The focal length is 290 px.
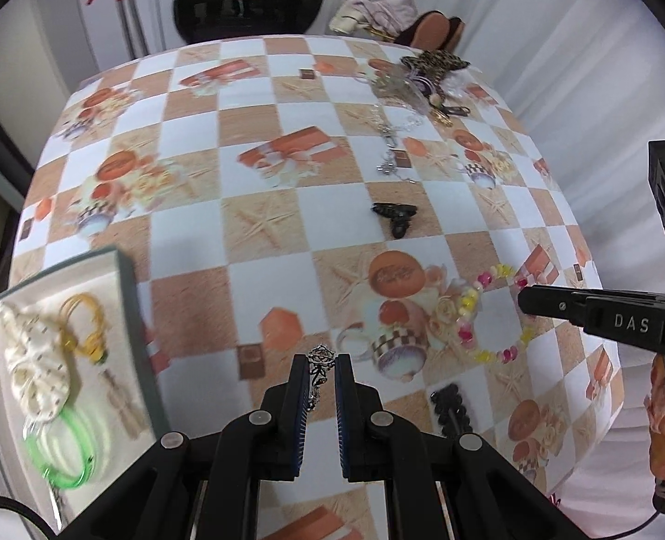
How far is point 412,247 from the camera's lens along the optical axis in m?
0.248

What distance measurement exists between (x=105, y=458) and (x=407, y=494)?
227mm

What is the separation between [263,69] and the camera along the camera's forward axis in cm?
30.2

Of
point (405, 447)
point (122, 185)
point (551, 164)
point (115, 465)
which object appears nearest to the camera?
point (405, 447)

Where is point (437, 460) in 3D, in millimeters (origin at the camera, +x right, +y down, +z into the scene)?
(27, 48, 58)

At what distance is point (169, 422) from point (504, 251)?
13.92 inches

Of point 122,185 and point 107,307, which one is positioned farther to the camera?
point 122,185

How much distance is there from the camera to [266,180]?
24.3cm

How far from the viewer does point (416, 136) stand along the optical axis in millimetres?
307

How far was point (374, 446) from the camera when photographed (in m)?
0.064

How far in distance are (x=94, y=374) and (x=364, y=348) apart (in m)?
0.214

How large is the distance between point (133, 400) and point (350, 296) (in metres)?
0.185

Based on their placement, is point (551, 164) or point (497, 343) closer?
point (497, 343)

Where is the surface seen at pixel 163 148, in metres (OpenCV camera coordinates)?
(-0.169, -0.126, 0.235)

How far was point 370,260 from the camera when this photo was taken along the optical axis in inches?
9.24

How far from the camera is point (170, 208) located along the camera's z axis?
21.6 centimetres

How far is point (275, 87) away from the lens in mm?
292
